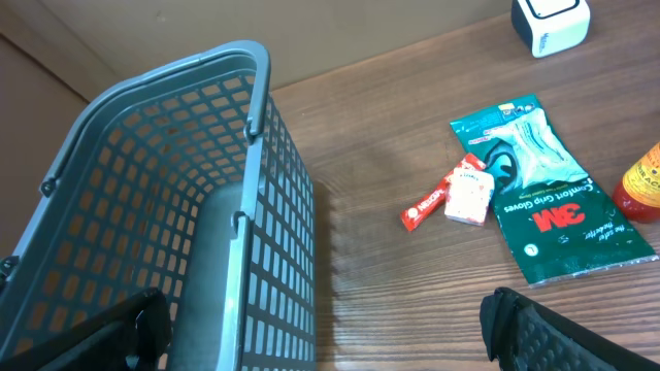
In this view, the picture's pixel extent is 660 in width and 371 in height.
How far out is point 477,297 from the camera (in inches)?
17.20

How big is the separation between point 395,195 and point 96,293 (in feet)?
1.460

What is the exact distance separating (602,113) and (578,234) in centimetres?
21.6

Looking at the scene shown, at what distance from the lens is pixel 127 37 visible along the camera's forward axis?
671 mm

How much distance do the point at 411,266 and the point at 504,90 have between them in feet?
1.170

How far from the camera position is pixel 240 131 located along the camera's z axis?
0.541 meters

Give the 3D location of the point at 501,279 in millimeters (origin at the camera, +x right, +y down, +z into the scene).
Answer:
(225, 123, 438)

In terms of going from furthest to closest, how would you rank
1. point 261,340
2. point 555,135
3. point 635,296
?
point 555,135 → point 635,296 → point 261,340

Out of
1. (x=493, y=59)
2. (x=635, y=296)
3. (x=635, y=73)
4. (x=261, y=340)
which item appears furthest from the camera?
(x=493, y=59)

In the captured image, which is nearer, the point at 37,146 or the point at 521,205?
the point at 521,205

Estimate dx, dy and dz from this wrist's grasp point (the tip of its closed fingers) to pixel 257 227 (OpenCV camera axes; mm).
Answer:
(-66, 3, 209)

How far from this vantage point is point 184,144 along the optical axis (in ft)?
1.830

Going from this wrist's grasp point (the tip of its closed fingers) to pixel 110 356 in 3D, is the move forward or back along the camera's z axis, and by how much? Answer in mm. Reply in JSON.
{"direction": "back", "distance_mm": 23}

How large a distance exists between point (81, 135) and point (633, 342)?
0.720 meters

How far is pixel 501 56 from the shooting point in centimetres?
62.6

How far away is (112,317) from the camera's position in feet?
0.240

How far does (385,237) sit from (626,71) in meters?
0.465

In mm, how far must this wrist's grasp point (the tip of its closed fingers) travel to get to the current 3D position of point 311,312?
394

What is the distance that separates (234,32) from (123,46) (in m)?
0.235

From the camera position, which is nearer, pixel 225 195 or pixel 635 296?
pixel 635 296

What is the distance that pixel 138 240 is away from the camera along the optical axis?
1.678ft

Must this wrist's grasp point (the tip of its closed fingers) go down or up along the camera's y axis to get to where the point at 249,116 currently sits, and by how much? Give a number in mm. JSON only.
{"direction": "up", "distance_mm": 105}

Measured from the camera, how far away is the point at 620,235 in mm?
403

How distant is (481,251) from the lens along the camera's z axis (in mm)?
464

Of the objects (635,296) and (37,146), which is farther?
(37,146)

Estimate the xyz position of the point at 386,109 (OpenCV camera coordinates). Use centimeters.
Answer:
(10.8, -15.1, 65.6)

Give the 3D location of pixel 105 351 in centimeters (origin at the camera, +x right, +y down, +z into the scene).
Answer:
(-4.8, 3.5, 7.0)
